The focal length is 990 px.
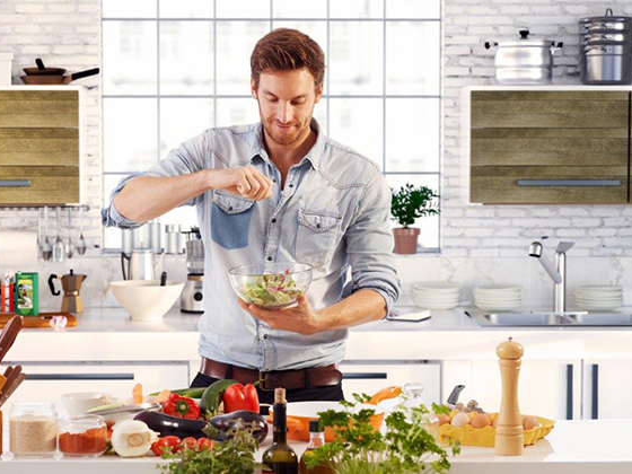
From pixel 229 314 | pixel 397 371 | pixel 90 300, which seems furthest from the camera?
pixel 90 300

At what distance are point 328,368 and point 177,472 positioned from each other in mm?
1148

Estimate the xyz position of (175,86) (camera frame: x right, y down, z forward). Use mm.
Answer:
(-866, -928, 6115)

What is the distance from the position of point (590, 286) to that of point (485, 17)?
5.71 ft

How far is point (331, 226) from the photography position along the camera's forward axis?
3.30 meters

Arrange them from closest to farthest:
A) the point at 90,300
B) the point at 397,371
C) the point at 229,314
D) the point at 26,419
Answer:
the point at 26,419 → the point at 229,314 → the point at 397,371 → the point at 90,300

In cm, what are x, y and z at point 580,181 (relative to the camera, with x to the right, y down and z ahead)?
(149, -32, 562)

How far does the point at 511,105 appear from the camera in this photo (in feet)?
18.3

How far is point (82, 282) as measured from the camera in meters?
5.92

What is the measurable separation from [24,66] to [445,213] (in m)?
2.67

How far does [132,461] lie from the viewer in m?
2.51

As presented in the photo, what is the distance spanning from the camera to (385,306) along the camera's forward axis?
325 centimetres

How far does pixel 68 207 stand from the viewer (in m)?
5.93

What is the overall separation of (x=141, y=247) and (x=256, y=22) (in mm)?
1551

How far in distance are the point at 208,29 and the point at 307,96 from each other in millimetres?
3158

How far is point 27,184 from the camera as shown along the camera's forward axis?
5.50 meters

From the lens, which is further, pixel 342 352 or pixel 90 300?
pixel 90 300

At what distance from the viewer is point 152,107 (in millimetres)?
6107

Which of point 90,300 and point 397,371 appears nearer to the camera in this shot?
point 397,371

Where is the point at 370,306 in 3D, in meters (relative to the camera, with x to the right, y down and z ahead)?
(0.17, 0.22, 3.17)

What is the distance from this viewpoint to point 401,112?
20.2 ft

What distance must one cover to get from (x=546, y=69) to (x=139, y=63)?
7.99 ft
